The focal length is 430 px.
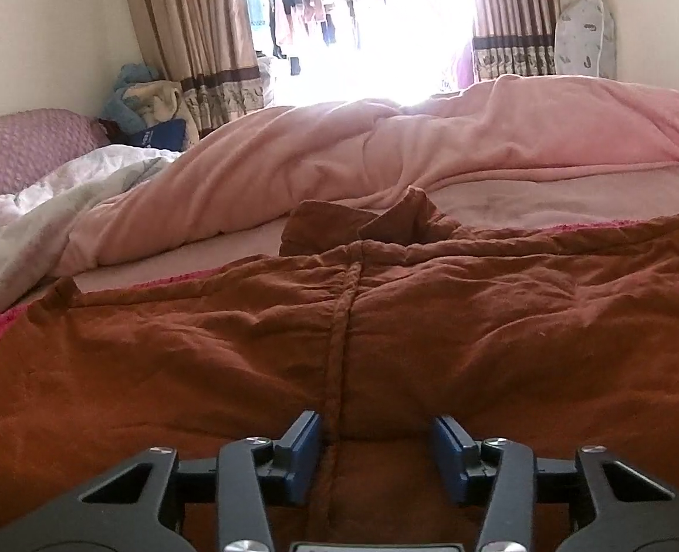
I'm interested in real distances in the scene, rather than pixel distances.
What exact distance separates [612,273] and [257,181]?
527mm

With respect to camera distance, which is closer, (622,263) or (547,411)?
(547,411)

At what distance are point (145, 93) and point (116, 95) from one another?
172 mm

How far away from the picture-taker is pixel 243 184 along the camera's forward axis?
630 mm

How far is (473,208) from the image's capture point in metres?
0.529

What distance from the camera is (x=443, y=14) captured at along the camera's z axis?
225.4cm

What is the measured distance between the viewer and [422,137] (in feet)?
2.168

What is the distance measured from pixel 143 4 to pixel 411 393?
2816 millimetres

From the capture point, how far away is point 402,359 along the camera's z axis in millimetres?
147

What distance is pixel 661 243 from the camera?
0.211 meters

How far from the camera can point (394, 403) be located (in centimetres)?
13.9

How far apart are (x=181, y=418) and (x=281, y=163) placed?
1.754ft

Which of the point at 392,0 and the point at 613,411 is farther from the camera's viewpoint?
the point at 392,0

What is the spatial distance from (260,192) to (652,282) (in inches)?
21.62

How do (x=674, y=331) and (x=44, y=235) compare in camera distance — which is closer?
(x=674, y=331)

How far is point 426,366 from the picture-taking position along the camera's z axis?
14.4 cm

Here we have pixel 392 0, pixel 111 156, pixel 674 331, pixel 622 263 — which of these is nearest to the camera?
pixel 674 331

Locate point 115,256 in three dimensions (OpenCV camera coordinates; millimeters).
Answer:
(-361, -39, 636)

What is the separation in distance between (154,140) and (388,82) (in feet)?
4.886

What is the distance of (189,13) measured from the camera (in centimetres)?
190.0

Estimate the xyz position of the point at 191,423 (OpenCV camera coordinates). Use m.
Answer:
(-0.057, 0.054, 0.149)

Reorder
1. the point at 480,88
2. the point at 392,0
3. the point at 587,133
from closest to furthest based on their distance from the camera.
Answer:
the point at 587,133
the point at 480,88
the point at 392,0

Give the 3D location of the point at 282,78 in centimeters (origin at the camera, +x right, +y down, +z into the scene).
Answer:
(-35.4, -118.2, 239.7)
